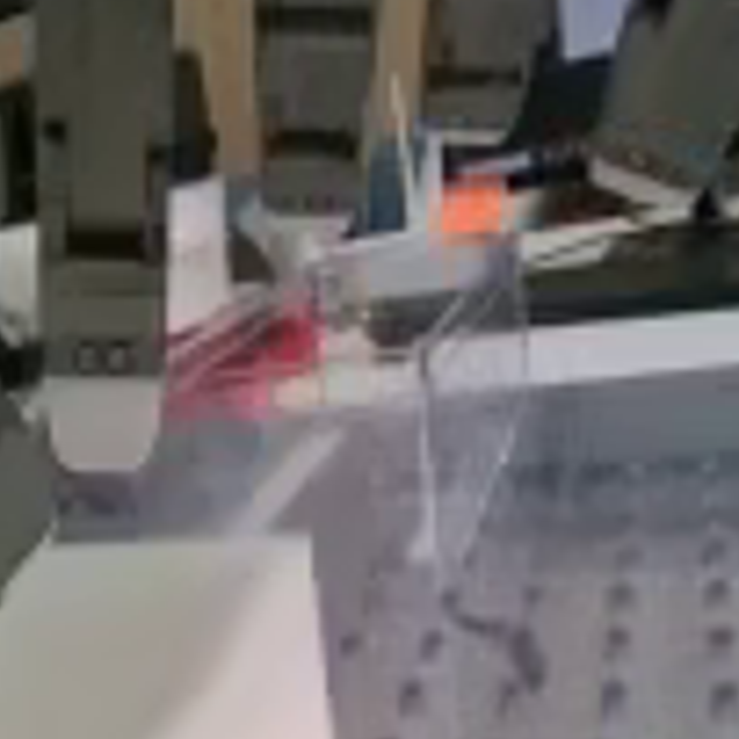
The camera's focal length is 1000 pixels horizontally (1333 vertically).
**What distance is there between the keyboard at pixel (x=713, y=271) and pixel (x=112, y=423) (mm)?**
859

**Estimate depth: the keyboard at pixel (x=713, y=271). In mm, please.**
928

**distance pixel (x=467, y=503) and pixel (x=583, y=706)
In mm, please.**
119

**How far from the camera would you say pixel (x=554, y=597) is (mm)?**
290

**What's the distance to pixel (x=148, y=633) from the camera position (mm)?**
154

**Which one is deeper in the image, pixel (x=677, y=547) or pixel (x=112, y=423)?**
pixel (x=677, y=547)

